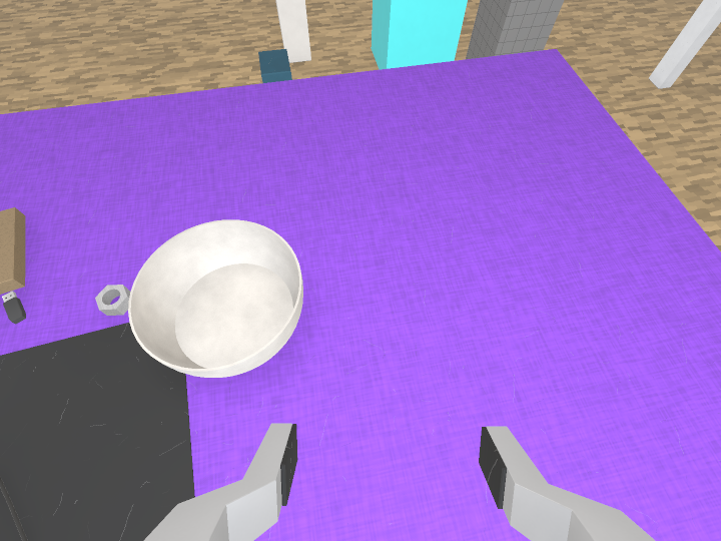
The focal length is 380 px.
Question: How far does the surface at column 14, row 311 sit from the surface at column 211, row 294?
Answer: 23 cm

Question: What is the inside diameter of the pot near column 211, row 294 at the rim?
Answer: 17 cm

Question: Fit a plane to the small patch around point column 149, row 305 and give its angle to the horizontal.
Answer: 79°

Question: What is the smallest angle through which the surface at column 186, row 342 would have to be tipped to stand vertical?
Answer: 90°

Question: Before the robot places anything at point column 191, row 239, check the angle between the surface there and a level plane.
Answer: 86°

